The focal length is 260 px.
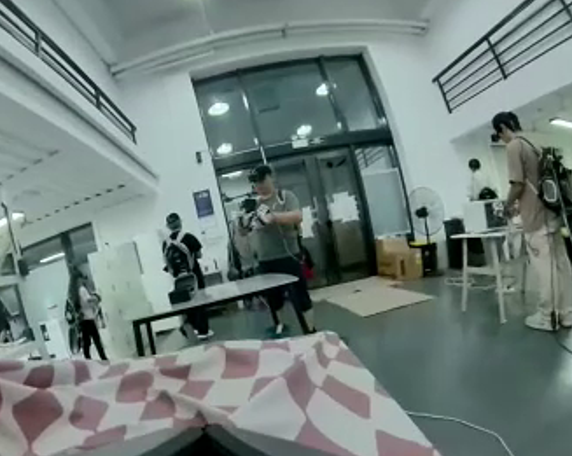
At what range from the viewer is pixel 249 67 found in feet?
16.722

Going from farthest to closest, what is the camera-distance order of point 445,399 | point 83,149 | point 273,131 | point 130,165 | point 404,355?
1. point 273,131
2. point 130,165
3. point 83,149
4. point 404,355
5. point 445,399

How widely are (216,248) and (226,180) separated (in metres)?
1.295

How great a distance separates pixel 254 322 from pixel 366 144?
3.988 metres

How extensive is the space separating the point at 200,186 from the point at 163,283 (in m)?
1.796

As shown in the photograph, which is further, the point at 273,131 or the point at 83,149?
the point at 273,131

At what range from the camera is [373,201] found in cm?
523.1

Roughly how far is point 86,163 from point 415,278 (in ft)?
15.858

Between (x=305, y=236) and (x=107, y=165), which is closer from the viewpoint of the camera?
(x=107, y=165)

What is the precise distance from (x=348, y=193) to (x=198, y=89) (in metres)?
3.443

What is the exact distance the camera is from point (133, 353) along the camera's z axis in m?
3.103

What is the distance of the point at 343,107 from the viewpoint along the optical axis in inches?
212.89

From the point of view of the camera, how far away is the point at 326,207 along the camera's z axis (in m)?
5.034

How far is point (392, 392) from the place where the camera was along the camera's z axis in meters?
1.420

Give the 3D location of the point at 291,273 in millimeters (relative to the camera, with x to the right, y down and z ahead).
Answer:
(49, 365, 2181)

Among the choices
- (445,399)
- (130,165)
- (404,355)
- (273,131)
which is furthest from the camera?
(273,131)

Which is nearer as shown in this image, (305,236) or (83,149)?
(83,149)

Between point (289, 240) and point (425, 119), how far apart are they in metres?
4.677

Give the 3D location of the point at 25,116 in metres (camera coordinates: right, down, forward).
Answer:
(-1.773, -0.974, 1.345)

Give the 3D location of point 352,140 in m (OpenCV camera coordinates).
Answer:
(1.272, -1.655, 5.245)

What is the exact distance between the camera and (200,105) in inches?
193.50

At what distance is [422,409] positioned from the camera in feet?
3.967

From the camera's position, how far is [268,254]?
220.8 centimetres
